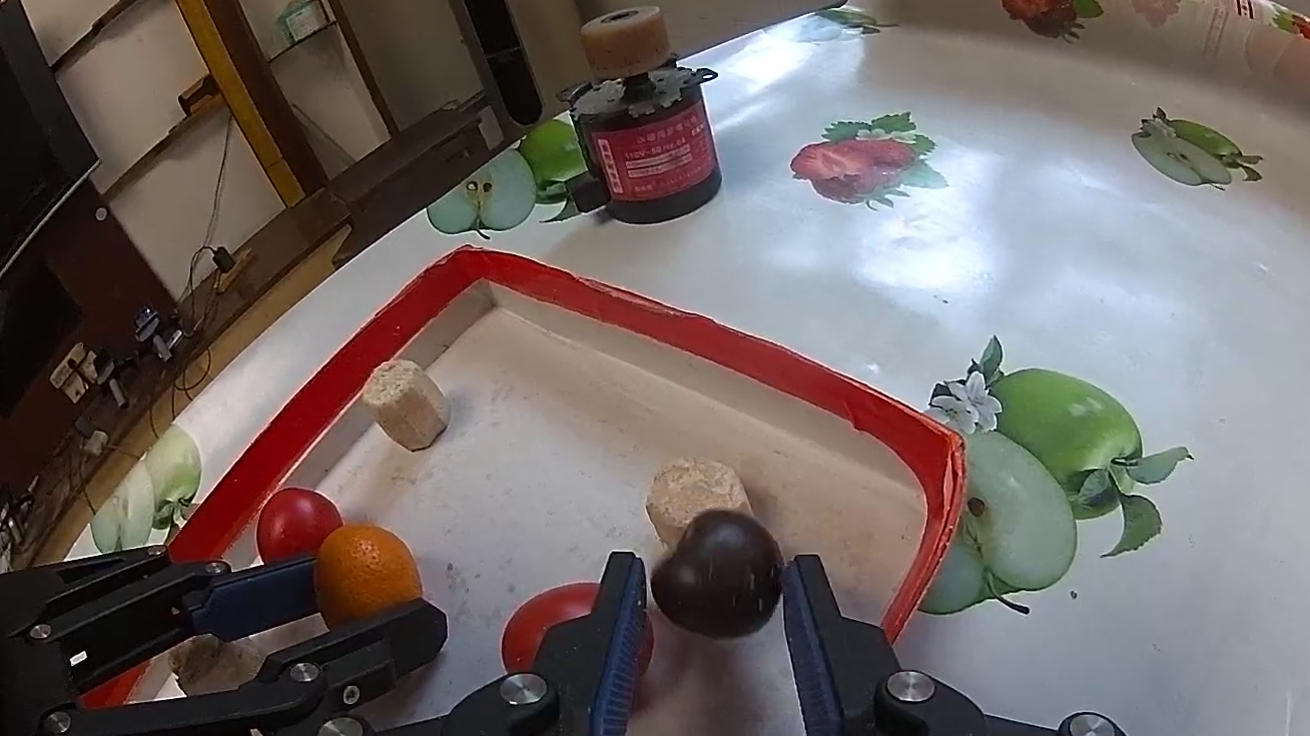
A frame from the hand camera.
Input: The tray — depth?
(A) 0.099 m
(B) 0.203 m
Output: B
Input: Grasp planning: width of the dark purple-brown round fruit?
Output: 0.024 m
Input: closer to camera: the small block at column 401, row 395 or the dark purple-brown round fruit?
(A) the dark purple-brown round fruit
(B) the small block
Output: A
